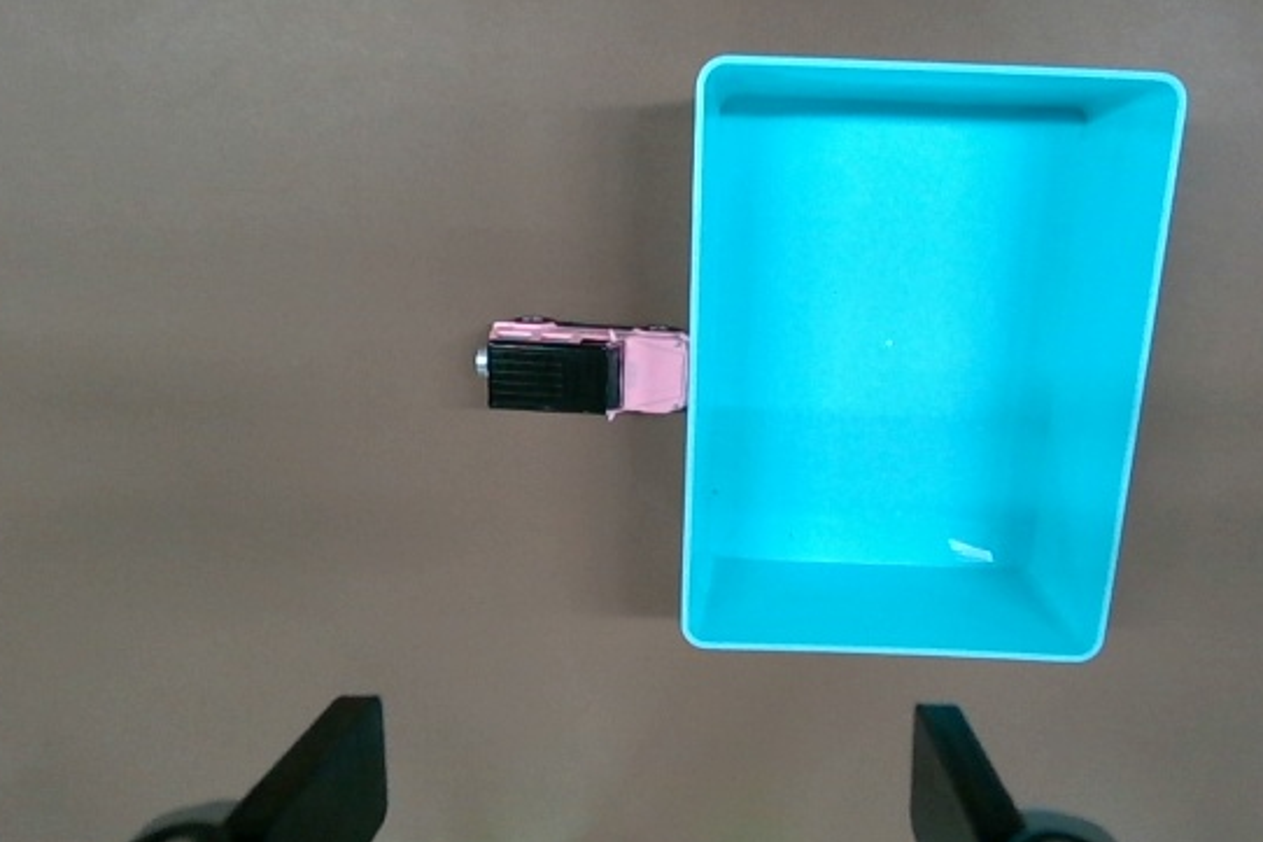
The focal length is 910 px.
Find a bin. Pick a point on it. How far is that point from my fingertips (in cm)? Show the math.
Where the fingertips would meet: pixel (656, 719), depth ≈ 16.4 cm
Bin: pixel (923, 344), depth ≈ 58.1 cm
Forward = object depth − fingertip depth = 58.1 − 16.4 = 41.7 cm
Right of the fingertips ≈ 14.4 cm
Down from the fingertips ≈ -9.0 cm
Straight-line distance = √(forward² + right² + down²) = √(41.7² + 14.4² + (-9.0)²) = 45.0 cm
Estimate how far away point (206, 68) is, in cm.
55.0
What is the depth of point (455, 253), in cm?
57.5
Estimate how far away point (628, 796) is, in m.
0.664
